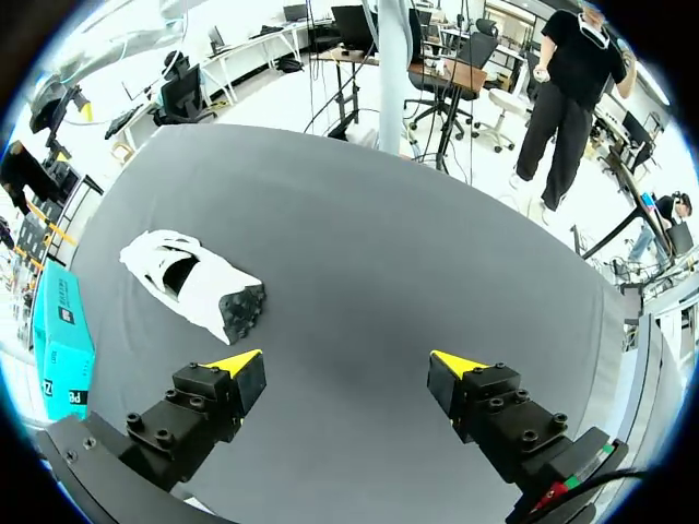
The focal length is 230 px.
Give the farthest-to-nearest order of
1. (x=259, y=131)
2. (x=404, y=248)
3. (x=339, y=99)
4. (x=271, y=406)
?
(x=339, y=99) → (x=259, y=131) → (x=404, y=248) → (x=271, y=406)

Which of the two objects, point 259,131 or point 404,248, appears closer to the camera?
point 404,248

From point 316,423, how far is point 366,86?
2.891 m

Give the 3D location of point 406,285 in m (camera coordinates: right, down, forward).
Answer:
(0.072, 0.022, 0.274)

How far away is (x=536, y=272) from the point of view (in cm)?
26.4

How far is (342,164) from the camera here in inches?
14.43

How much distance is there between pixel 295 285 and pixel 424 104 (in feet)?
6.800

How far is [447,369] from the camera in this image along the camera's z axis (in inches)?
3.33

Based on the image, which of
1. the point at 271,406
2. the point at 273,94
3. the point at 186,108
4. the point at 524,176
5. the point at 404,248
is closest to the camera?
the point at 271,406

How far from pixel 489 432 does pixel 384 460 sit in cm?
22.3

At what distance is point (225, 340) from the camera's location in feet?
0.815

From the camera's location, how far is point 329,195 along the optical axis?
338 millimetres

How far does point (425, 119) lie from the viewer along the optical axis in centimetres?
161.4

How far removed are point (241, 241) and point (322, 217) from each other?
0.127 m

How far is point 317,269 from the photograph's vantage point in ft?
0.956

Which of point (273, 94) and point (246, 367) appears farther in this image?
point (273, 94)

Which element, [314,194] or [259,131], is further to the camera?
[259,131]

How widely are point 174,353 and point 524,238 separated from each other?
571mm

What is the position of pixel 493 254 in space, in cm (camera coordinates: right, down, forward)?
(20.6, -1.8, 28.2)

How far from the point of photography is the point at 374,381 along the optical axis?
23.2 centimetres

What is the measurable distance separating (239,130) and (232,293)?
473 mm

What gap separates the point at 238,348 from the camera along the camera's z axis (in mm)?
256

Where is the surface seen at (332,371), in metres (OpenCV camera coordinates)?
(-0.017, 0.117, 0.240)
